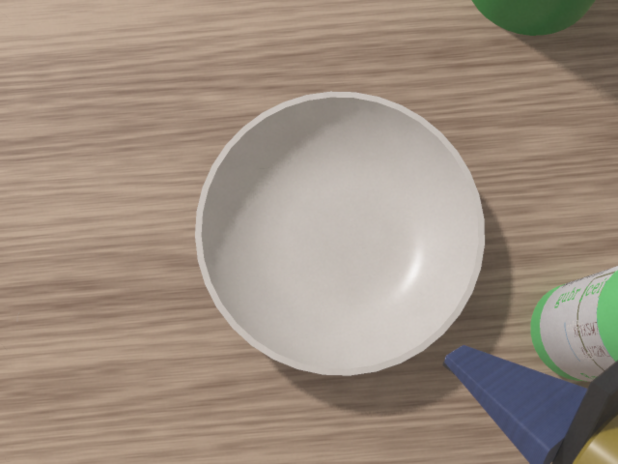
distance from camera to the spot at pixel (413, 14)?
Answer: about 37.8cm
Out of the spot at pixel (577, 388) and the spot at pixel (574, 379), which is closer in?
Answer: the spot at pixel (577, 388)
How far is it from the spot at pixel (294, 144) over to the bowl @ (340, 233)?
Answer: about 5.1cm
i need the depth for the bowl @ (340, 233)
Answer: about 35.0cm
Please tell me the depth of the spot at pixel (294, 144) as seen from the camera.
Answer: about 35.0cm
